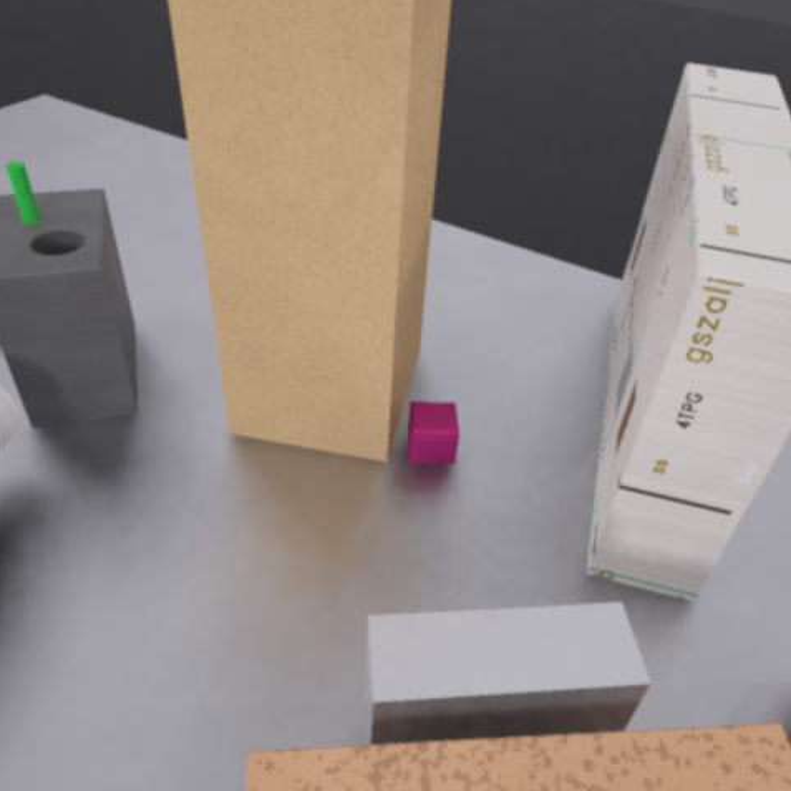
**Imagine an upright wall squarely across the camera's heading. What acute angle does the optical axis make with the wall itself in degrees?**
49

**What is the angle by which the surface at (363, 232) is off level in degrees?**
90

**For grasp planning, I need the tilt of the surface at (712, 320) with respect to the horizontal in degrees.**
90

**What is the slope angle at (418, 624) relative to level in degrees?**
0

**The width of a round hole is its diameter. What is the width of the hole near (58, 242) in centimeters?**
1.9

